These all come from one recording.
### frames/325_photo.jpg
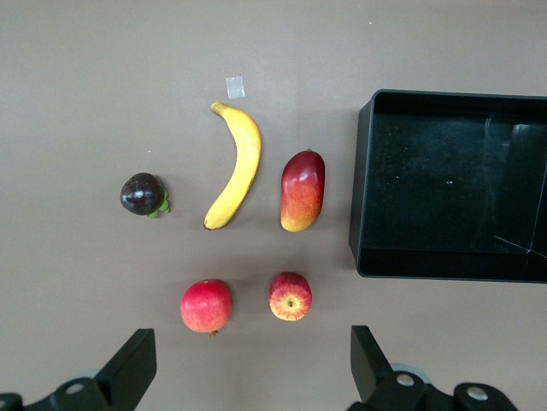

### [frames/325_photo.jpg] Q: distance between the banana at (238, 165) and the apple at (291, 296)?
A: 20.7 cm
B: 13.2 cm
A

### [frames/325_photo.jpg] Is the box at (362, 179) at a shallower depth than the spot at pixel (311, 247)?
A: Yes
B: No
A

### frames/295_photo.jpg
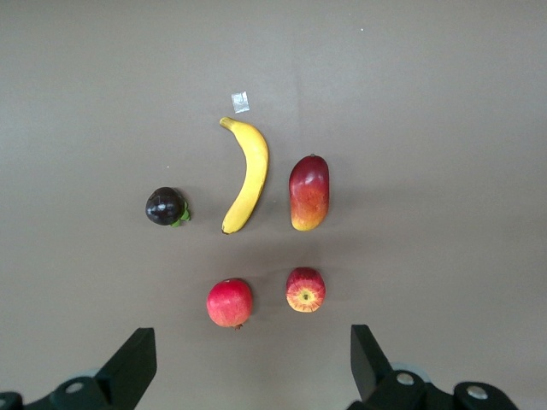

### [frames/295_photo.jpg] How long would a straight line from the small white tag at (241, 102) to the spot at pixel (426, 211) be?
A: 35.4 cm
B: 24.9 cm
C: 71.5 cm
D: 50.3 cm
A

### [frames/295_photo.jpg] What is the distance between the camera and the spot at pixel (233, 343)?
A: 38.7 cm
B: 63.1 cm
B

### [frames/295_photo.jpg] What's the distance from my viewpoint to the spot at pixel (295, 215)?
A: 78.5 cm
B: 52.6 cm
B

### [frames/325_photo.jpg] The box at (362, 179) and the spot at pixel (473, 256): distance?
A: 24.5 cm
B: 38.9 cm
A

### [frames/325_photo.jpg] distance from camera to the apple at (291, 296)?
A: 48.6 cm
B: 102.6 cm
A

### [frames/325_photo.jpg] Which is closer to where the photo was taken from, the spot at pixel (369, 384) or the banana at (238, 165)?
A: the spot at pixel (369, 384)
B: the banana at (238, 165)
A

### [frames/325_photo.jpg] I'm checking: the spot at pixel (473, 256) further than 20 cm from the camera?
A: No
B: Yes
B

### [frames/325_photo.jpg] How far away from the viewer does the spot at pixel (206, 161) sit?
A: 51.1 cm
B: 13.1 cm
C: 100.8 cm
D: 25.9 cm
A

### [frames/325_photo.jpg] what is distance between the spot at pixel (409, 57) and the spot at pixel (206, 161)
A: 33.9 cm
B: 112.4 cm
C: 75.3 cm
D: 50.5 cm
A

